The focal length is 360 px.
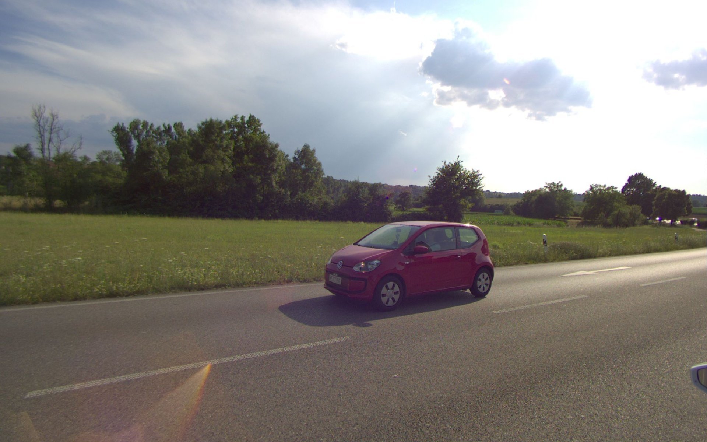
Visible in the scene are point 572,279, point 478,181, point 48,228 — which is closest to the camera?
point 572,279

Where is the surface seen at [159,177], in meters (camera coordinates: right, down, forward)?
(-20.92, -4.70, 38.51)

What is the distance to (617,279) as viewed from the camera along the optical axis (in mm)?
9585

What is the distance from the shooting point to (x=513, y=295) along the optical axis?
7.23 meters

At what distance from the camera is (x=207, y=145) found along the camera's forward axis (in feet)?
148

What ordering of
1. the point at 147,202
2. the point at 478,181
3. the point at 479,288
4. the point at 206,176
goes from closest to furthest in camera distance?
1. the point at 479,288
2. the point at 147,202
3. the point at 206,176
4. the point at 478,181

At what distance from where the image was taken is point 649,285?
344 inches

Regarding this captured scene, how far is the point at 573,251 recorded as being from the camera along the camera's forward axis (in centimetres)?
1584

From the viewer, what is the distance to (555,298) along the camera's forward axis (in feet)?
22.6

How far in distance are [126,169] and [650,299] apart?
1715 inches

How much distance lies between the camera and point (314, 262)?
1020cm

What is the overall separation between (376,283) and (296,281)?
2.36 m

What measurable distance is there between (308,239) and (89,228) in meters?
8.71

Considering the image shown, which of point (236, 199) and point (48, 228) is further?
point (236, 199)

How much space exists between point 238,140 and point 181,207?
24865 millimetres

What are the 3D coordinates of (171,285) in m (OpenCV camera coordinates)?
(-3.76, 1.21, 7.38)

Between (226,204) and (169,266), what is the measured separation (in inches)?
1339

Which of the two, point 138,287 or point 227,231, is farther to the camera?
point 227,231

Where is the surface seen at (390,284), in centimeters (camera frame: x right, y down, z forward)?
(60, 102, 632)

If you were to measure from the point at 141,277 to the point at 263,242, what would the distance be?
6.76m

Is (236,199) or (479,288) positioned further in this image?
(236,199)

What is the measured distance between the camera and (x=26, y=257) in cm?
756

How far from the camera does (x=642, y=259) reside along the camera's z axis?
48.6 ft
